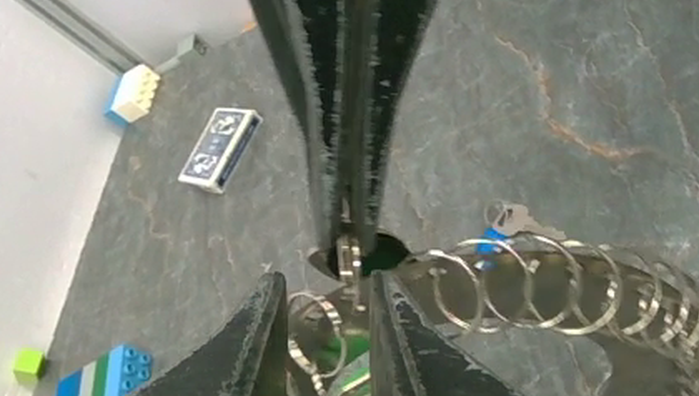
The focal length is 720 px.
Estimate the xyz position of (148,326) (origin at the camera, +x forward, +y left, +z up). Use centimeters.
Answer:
(68.7, 19.3, -12.4)

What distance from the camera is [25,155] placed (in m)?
0.857

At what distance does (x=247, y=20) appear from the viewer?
920 mm

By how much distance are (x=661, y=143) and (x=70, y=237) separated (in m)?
0.692

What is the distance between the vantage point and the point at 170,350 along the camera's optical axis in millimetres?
648

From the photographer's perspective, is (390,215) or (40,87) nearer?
(390,215)

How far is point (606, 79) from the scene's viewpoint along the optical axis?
0.492 metres

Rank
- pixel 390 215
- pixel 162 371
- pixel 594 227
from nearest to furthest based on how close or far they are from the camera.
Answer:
pixel 594 227 → pixel 390 215 → pixel 162 371

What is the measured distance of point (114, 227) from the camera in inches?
32.71

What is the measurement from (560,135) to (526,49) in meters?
0.094

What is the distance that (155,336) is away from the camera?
0.670m

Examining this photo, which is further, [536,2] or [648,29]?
[536,2]

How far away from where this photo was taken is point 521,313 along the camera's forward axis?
0.576ft

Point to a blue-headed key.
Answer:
(491, 242)

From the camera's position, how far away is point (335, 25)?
0.143m

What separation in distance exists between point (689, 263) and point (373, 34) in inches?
12.43

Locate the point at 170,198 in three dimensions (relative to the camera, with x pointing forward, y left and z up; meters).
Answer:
(0.781, 0.196, -0.001)

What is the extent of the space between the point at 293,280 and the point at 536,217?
213 millimetres

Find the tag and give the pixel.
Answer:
(347, 370)
